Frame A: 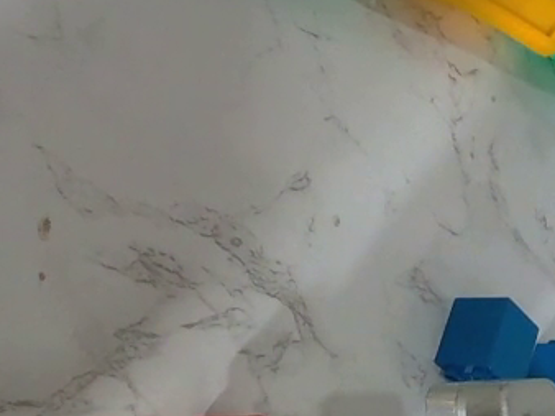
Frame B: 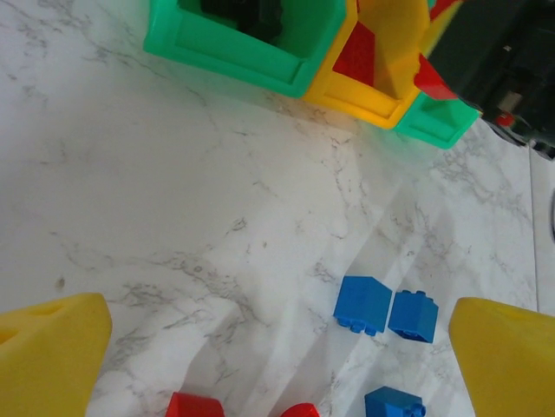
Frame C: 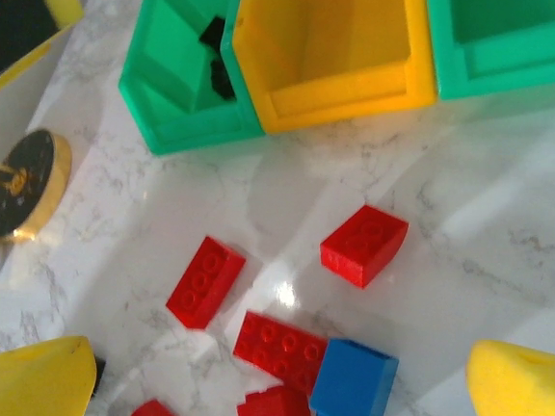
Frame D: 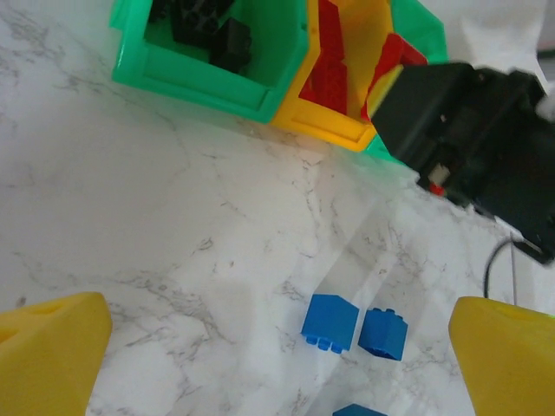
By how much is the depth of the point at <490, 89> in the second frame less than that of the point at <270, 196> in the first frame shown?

8.6cm

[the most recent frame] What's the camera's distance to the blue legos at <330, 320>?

28.5cm

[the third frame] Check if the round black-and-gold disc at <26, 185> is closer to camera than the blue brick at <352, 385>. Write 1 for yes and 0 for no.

0

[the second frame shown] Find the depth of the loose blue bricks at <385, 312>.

29.0cm

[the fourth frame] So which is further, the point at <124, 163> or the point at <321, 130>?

the point at <321, 130>

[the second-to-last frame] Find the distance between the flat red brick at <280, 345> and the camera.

23.1cm

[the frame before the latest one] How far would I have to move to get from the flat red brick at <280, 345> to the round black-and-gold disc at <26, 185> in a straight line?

41.4cm

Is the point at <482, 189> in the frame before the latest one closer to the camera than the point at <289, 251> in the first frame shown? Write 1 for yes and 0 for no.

1

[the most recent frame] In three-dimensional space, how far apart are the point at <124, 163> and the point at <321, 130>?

17.0cm

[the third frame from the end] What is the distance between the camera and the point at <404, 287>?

36.8cm

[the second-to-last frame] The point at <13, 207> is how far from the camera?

47.2cm

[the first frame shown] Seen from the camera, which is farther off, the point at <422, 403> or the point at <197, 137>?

the point at <422, 403>

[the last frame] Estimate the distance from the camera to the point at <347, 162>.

38.4cm

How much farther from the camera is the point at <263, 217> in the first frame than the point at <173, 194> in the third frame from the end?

4.8cm

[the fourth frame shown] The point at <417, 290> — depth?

43.2cm

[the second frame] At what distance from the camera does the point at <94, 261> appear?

18.9cm

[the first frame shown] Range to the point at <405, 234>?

32.7cm

